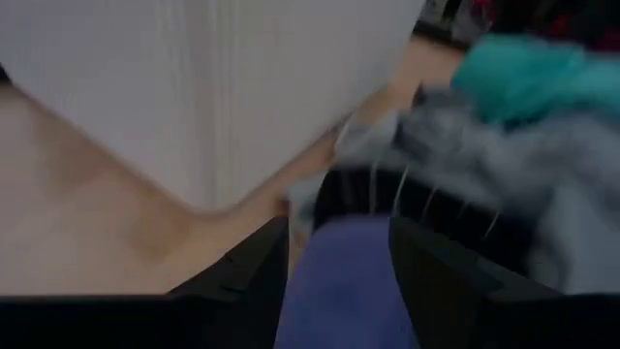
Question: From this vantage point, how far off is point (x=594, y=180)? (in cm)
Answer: Roughly 16.2 cm

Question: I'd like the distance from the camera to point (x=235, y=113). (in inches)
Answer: Roughly 6.1 in

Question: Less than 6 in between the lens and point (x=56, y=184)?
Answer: No

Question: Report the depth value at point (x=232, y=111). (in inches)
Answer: Roughly 6.0 in

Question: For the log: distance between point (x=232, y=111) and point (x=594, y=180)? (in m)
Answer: Roughly 0.189 m

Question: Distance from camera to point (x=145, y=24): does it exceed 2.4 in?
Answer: Yes

